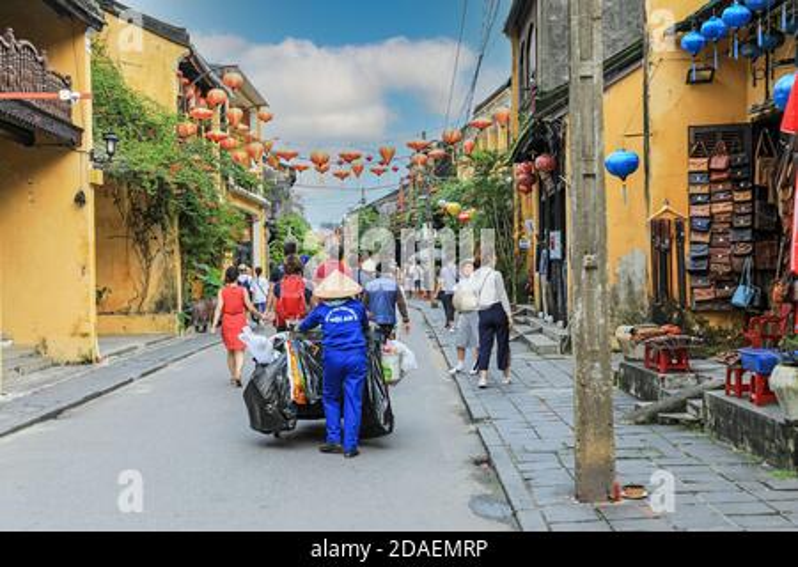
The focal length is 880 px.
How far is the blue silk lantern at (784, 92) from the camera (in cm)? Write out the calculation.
Opposite edges: (793, 73), (780, 111)
Real span ≈ 36.6 cm
Span in the image = √((793 − 780)² + (111 − 73)²) = 40 px
Depth = focal length × real span ÷ span in the image = 880 × 36.6 ÷ 40 = 805.2 cm
